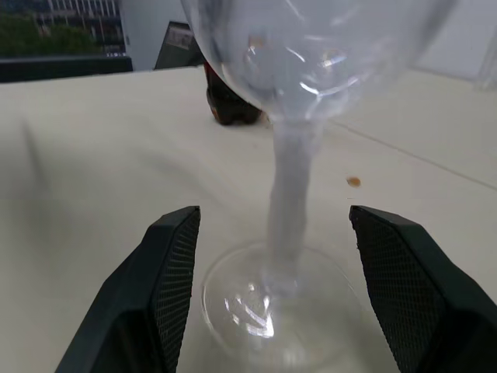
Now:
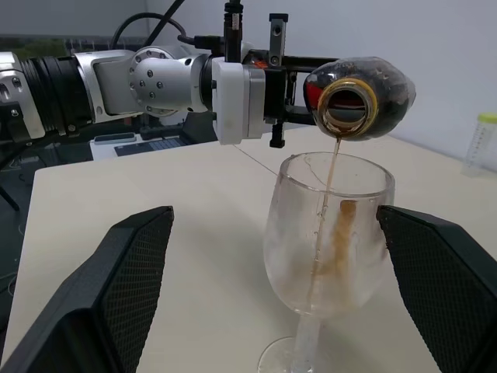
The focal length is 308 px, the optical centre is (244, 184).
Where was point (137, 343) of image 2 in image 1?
on the gripper
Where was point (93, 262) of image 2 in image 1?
on the gripper
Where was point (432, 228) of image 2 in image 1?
on the gripper
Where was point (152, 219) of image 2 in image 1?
on the gripper
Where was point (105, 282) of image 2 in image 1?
on the gripper
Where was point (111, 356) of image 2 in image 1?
on the gripper
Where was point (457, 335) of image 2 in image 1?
on the gripper
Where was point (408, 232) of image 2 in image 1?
on the gripper
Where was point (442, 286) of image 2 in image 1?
on the gripper
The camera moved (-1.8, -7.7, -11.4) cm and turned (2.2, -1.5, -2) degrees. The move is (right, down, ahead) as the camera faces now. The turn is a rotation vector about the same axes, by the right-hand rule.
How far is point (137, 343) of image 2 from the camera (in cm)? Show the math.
Match in image 1: it moves with the camera, so can't triangulate
Depth ≈ 7.1 cm
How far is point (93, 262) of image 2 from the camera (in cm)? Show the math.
Match in image 1: it moves with the camera, so can't triangulate
Depth ≈ 6.5 cm
